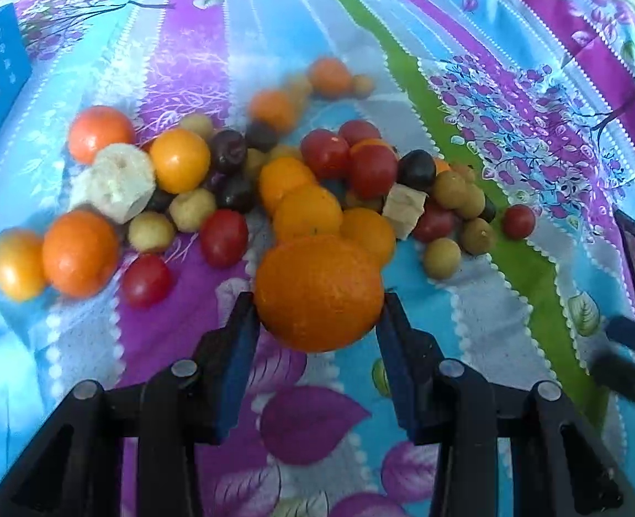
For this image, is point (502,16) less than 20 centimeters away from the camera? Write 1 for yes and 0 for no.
0
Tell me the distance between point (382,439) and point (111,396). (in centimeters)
12.2 centimeters
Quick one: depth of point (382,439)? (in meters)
0.144 meters
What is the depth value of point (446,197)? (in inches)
7.6 inches
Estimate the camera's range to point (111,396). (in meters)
0.071 meters
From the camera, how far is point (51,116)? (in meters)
0.184 meters
